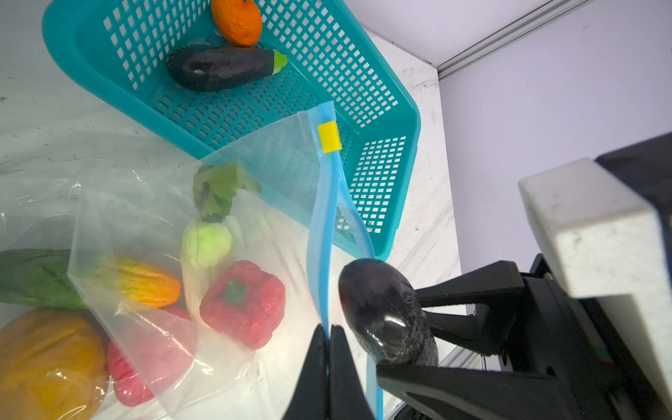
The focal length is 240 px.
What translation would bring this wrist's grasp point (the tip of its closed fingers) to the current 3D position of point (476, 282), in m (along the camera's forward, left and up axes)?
(0.042, -0.085, 0.010)

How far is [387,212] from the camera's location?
0.34 m

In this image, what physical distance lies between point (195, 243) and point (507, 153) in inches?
28.29

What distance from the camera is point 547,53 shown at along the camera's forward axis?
1.765ft

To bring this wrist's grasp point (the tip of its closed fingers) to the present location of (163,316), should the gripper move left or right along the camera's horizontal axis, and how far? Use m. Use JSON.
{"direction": "left", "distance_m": 0.150}

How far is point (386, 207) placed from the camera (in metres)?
0.35

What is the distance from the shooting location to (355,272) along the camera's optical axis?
0.12 m

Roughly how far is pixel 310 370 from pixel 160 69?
0.32 metres

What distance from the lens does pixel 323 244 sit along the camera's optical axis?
0.340 ft

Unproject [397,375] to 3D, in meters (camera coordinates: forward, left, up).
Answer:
(0.120, -0.035, -0.080)

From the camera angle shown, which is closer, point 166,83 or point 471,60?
point 166,83

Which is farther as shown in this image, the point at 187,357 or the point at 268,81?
the point at 268,81

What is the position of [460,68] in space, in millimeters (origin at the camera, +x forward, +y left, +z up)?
(670, -371, 367)

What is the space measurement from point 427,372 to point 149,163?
0.30 m

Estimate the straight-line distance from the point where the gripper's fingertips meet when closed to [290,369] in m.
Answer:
0.29

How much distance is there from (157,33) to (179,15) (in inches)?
1.48

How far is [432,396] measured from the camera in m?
0.11

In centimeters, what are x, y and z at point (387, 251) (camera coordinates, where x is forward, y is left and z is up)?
(31.1, -7.6, -5.5)

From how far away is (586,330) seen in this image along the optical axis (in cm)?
10.3

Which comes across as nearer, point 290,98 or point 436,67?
point 290,98

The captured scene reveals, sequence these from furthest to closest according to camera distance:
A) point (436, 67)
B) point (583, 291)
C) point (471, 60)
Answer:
point (436, 67), point (471, 60), point (583, 291)

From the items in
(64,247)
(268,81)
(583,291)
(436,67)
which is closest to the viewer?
(583,291)

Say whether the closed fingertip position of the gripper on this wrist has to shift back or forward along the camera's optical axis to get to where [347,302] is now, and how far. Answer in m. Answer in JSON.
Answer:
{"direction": "forward", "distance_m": 0.024}

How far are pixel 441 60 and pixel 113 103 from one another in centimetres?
76.1

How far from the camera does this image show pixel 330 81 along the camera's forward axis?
382 mm

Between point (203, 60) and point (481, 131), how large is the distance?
2.225 ft

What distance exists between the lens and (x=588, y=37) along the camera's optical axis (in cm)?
49.0
